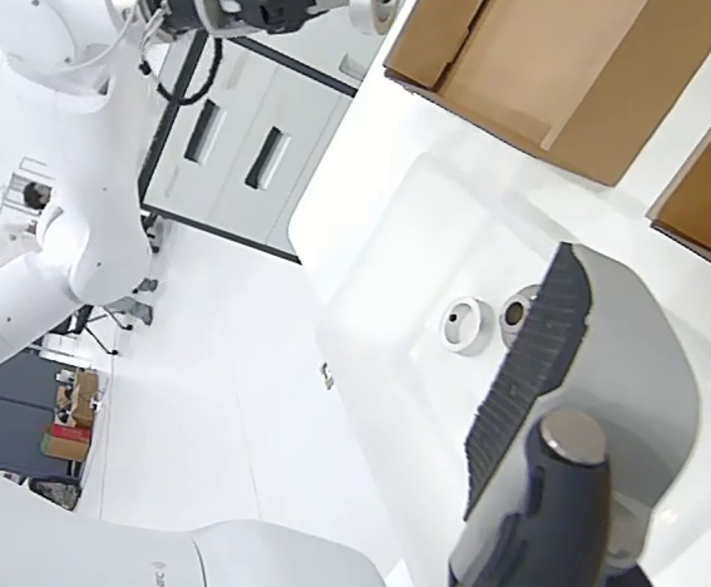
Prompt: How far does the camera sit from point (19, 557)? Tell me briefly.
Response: The distance from the camera to point (19, 557) is 16.6 in.

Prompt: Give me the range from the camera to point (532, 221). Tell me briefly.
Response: The image puts point (532, 221) at a depth of 20.4 in.

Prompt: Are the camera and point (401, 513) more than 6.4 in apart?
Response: yep

